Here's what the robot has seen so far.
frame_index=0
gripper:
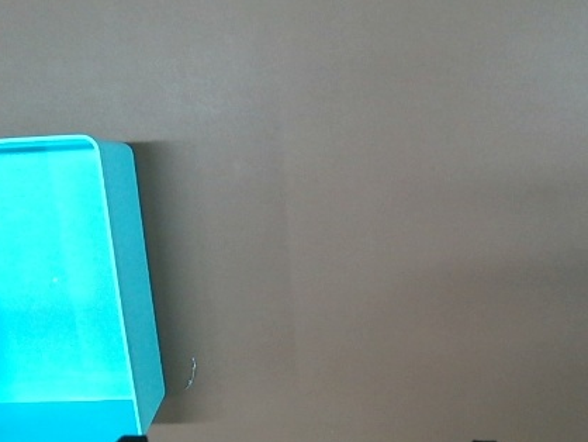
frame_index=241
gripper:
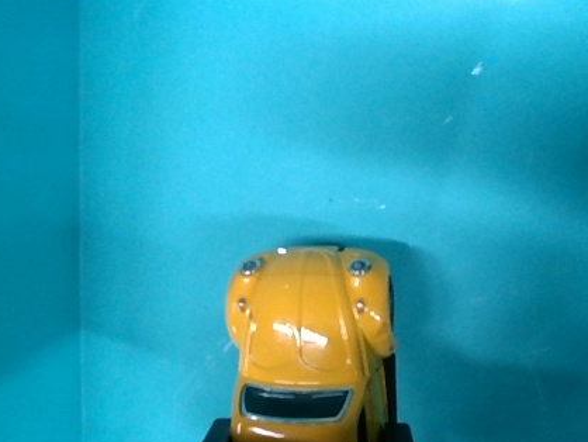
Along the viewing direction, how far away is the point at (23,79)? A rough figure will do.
In this image, the depth of the point at (23,79) is roughly 18 centimeters.
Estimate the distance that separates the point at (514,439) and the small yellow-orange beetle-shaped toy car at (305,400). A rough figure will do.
As the crow flies, the point at (514,439) to the small yellow-orange beetle-shaped toy car at (305,400) is 10 centimeters.
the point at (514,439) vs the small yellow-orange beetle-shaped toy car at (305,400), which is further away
From the camera's viewpoint, the farther of the point at (514,439) and the small yellow-orange beetle-shaped toy car at (305,400) is the point at (514,439).
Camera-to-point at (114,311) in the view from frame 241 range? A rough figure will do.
The range from the camera to the point at (114,311) in the view from frame 241 is 23 centimeters.
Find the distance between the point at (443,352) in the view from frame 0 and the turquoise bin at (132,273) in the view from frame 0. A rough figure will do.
The distance from the point at (443,352) in the view from frame 0 to the turquoise bin at (132,273) in the view from frame 0 is 36 centimeters.
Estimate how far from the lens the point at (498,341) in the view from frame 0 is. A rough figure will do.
The estimated depth of the point at (498,341) in the view from frame 0 from the camera is 60 centimeters.
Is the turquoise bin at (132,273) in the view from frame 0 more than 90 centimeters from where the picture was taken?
No.
